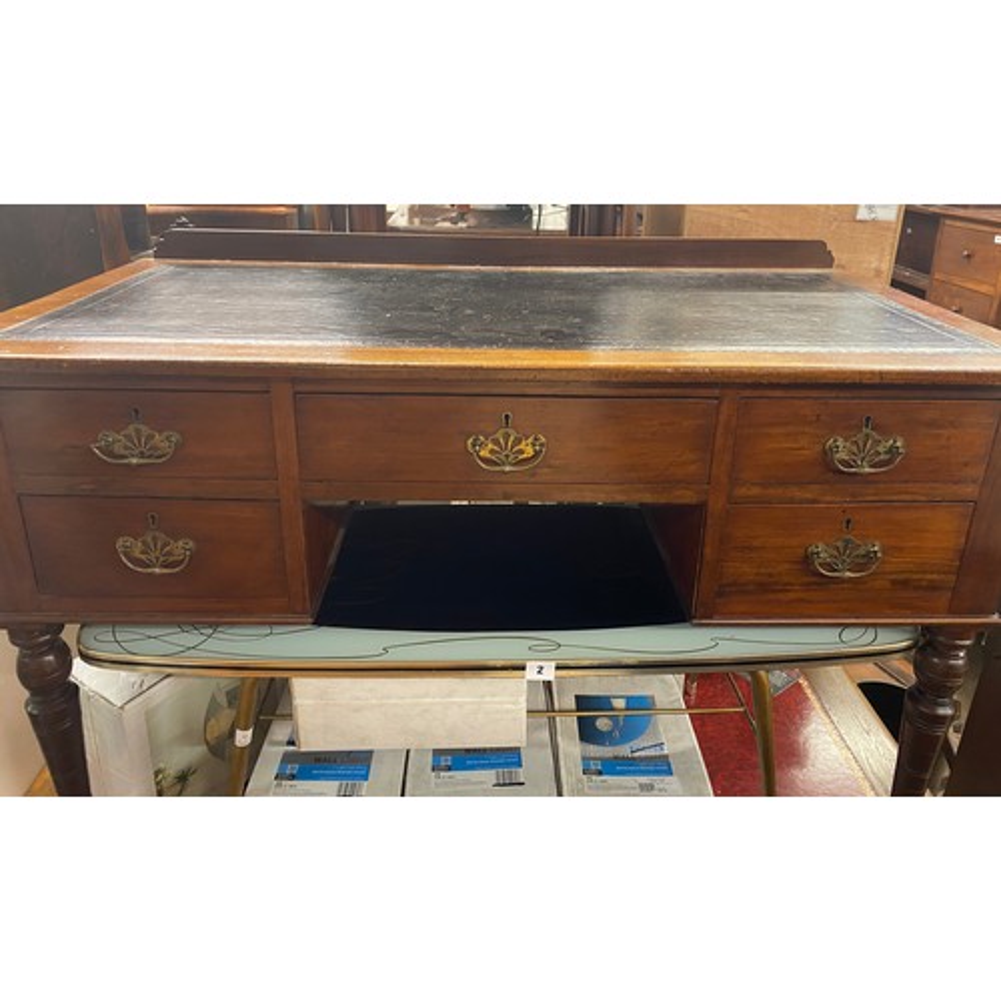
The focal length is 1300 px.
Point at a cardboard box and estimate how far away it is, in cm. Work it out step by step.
Pixel: (409, 713)
Edge pixels: (293, 713), (523, 711)
Size in pixels = √((523 − 293)² + (713 − 711)²) = 230 px
True size ≈ 32.5 cm
Distance from the camera = focal length × true size ÷ size in pixels = 1300 × 32.5 ÷ 230 = 183.7 cm
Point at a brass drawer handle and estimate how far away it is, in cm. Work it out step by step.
Pixel: (137, 445)
Edge pixels: (91, 447), (181, 443)
Size in pixels = √((181 − 91)² + (447 − 443)²) = 90 px
True size ≈ 10.4 cm
Distance from the camera = focal length × true size ÷ size in pixels = 1300 × 10.4 ÷ 90 = 150.2 cm
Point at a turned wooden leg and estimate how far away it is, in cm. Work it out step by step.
Pixel: (53, 705)
Edge pixels: (35, 627), (75, 795)
Size in pixels = √((75 − 35)² + (795 − 627)²) = 173 px
True size ≈ 22.3 cm
Distance from the camera = focal length × true size ÷ size in pixels = 1300 × 22.3 ÷ 173 = 167.6 cm
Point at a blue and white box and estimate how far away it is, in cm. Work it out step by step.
Pixel: (627, 739)
Edge pixels: (557, 707), (707, 775)
Size in pixels = √((707 − 557)² + (775 − 707)²) = 165 px
True size ≈ 25.4 cm
Distance from the camera = focal length × true size ÷ size in pixels = 1300 × 25.4 ÷ 165 = 200.1 cm
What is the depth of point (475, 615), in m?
1.667
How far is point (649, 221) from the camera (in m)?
2.582
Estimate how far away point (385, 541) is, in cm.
184.5
